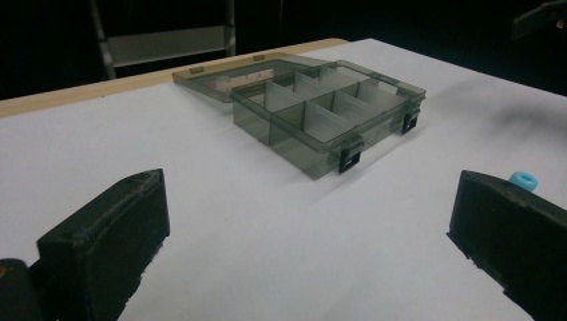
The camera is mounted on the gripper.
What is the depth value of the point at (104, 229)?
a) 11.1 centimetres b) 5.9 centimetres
b
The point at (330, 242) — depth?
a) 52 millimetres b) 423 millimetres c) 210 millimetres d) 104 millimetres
c
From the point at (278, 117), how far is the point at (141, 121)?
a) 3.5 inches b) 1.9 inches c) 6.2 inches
c
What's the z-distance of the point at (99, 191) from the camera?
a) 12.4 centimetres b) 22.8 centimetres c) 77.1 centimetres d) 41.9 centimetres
b
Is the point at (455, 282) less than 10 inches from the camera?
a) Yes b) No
a
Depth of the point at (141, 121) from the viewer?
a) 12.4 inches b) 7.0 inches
a
